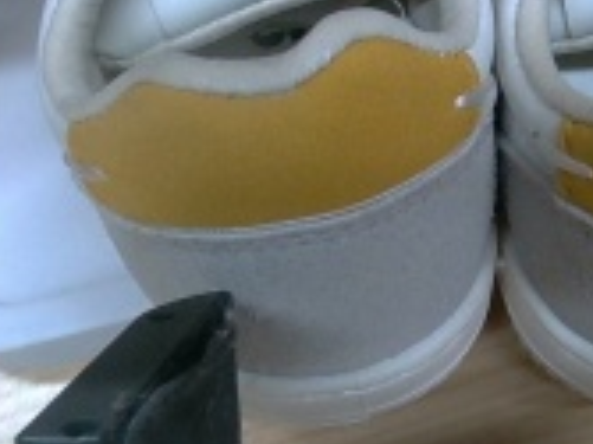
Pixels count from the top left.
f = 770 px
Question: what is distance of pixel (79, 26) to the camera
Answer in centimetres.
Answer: 10.1 centimetres

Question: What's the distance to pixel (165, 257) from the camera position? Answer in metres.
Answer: 0.098 metres

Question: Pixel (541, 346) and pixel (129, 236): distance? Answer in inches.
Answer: 2.5 inches

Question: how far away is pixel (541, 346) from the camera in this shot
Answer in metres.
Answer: 0.116 metres

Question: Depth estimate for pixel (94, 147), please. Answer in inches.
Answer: 3.6 inches

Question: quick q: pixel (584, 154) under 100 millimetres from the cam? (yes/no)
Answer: yes

